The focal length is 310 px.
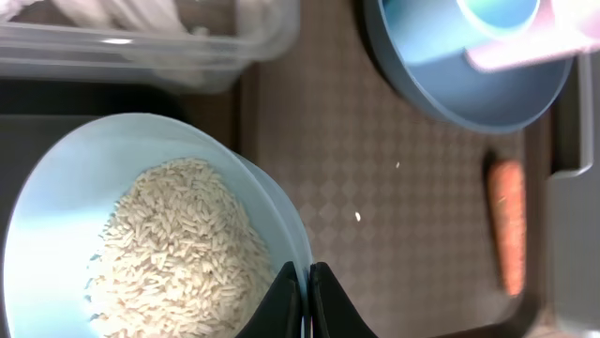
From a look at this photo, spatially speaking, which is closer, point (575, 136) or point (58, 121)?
point (58, 121)

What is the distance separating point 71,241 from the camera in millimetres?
118

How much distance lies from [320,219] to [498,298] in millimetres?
205

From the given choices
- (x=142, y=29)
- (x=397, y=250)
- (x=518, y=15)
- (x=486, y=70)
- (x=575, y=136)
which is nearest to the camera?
(x=142, y=29)

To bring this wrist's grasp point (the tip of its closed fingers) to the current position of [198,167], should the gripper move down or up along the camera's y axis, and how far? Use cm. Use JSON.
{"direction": "up", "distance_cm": 3.5}

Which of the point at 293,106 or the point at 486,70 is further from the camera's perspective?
the point at 486,70

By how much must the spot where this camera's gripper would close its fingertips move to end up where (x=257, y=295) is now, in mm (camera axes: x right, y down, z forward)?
(-15, 12, 15)

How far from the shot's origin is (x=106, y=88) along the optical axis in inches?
6.15

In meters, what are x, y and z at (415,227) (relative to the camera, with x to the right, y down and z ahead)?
(0.096, 0.049, 0.258)

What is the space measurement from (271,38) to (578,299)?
1.245 ft

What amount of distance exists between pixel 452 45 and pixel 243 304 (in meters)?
0.199

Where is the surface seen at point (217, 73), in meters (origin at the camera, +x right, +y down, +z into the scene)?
(-0.049, -0.056, 0.176)

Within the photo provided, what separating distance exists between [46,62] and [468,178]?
30.9 centimetres

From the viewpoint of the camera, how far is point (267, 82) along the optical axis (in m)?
0.217

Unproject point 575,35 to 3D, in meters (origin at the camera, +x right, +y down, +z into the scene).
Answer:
(0.183, -0.090, 0.202)

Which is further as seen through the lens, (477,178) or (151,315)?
(477,178)

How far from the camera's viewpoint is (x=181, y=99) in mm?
194

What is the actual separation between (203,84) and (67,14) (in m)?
0.078

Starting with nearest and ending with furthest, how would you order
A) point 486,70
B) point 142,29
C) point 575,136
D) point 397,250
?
point 142,29
point 397,250
point 486,70
point 575,136

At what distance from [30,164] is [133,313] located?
0.381 ft

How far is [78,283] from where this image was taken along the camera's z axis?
11.8cm

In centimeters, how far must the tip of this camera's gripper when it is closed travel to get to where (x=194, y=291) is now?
4.7

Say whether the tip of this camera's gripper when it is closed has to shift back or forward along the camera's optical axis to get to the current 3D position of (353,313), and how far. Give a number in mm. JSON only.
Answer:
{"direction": "back", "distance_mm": 33}

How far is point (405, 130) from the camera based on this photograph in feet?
0.844

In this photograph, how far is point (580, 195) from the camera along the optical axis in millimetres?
293

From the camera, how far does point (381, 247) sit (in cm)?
24.5

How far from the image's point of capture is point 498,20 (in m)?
0.198
